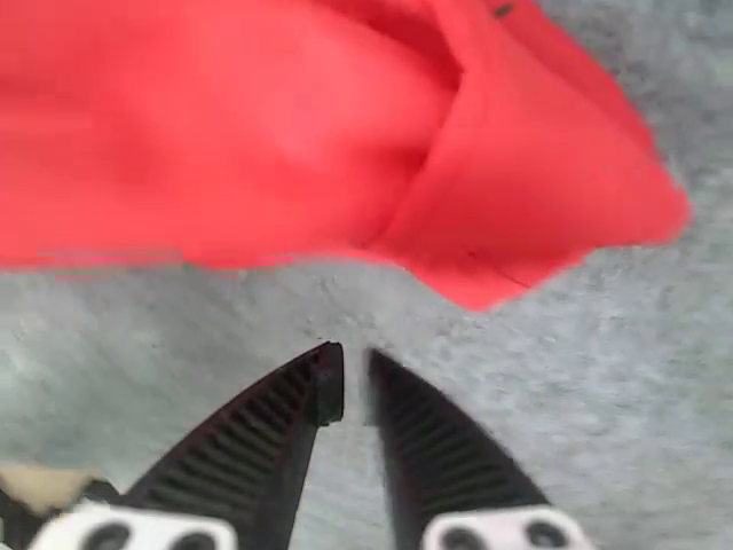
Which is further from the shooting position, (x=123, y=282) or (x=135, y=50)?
(x=123, y=282)

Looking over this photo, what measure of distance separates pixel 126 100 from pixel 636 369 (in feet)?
0.602

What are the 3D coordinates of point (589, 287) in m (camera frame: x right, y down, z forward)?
(0.069, 0.004, 0.167)

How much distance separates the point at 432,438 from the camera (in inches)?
3.91

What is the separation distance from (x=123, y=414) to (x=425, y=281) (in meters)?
0.122

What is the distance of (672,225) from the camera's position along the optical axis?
15.2 cm

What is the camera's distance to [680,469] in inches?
8.49

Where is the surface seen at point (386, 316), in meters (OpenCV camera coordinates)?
(0.003, 0.014, 0.171)

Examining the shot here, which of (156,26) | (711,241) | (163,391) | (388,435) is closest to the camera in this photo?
(388,435)

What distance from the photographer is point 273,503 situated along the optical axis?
0.279 ft

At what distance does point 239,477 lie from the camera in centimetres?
8.8

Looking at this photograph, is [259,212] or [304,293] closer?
[259,212]

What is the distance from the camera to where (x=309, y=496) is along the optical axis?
0.216 metres

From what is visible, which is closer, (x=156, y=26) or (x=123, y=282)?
(x=156, y=26)

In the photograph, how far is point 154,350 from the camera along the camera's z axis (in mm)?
175

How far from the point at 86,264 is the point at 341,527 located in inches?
6.02

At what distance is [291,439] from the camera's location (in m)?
0.100

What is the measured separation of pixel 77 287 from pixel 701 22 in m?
0.189

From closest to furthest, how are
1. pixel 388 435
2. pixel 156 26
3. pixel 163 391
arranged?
pixel 388 435 < pixel 156 26 < pixel 163 391

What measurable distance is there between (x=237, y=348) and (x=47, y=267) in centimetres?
6.2

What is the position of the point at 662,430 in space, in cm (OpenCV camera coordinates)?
(11.2, 6.1, 20.3)

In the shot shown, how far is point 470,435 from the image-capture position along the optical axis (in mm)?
99

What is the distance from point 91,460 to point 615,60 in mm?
224
